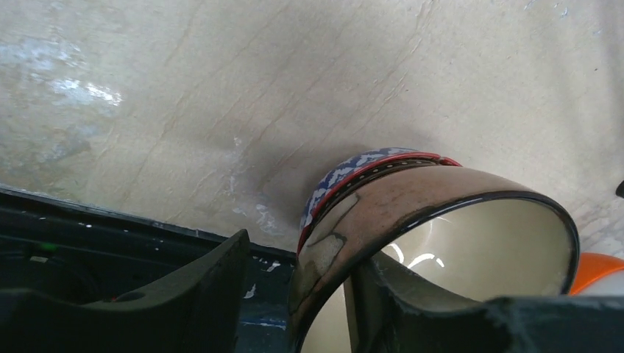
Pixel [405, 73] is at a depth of 19.5 centimeters.
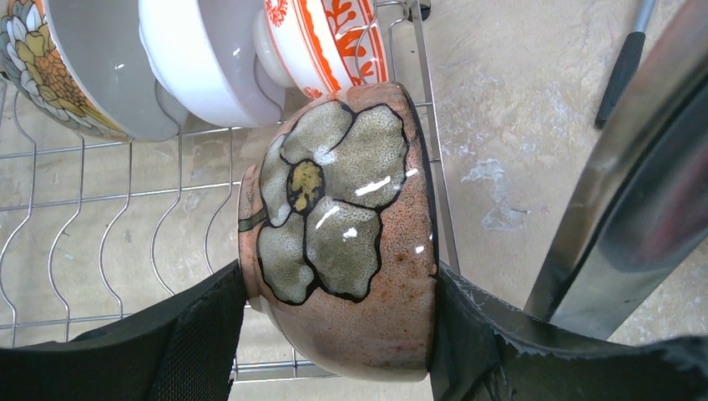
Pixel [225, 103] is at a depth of 19.8 centimeters.
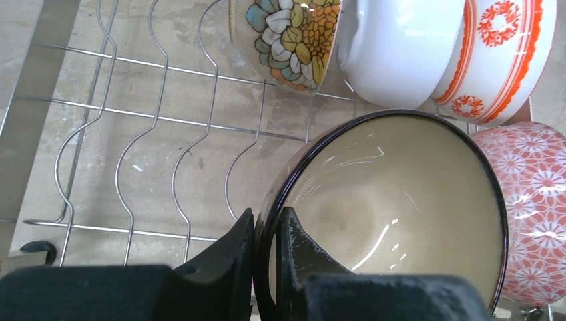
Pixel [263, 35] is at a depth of 16.1 centimeters.
